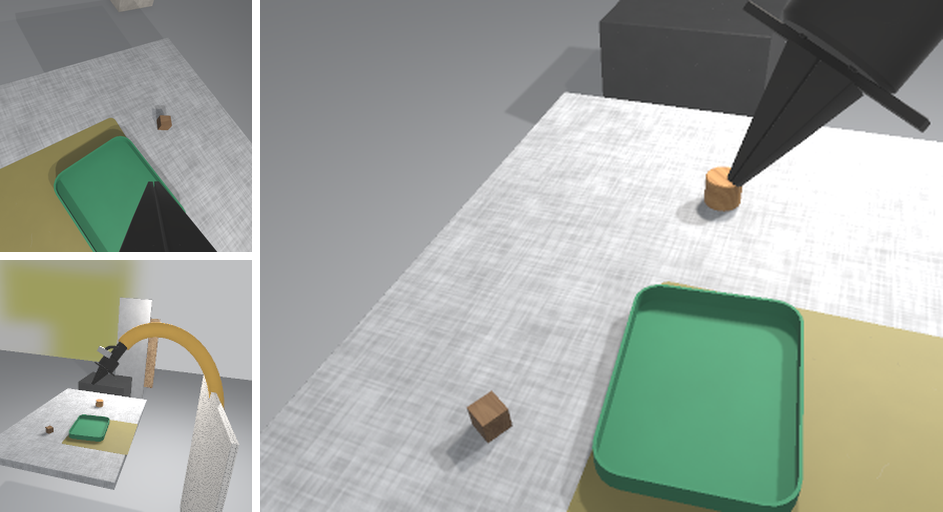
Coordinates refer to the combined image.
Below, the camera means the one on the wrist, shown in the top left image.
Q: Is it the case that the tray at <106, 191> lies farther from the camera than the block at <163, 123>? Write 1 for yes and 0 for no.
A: 0
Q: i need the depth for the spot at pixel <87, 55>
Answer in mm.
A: Maybe 1400 millimeters.
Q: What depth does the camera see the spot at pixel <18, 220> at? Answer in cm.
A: Roughly 29.5 centimeters from the viewpoint.
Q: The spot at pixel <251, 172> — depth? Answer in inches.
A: Estimated at 15.4 inches.
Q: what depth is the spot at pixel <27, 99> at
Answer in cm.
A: The spot at pixel <27, 99> sits about 37.8 centimeters away.
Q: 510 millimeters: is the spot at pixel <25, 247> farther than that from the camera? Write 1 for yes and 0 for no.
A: 0
